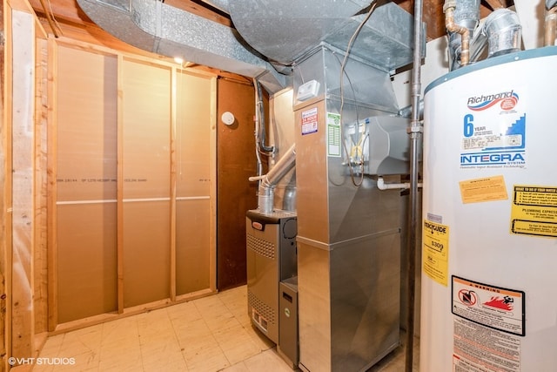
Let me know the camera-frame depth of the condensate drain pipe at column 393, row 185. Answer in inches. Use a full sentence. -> The camera is separated from the condensate drain pipe at column 393, row 185 by 59.2 in.
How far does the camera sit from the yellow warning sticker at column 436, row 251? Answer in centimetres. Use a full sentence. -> The z-distance from the camera to the yellow warning sticker at column 436, row 251 is 97.2 cm.
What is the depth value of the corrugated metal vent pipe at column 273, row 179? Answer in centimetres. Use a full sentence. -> The z-distance from the camera to the corrugated metal vent pipe at column 273, row 179 is 178.9 cm.
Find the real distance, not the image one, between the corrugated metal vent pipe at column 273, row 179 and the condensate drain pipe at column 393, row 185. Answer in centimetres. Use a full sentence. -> The distance separating the corrugated metal vent pipe at column 273, row 179 and the condensate drain pipe at column 393, row 185 is roughly 69.5 cm.
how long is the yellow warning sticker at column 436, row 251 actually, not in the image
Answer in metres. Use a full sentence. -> The longest visible dimension of the yellow warning sticker at column 436, row 251 is 0.207 m.
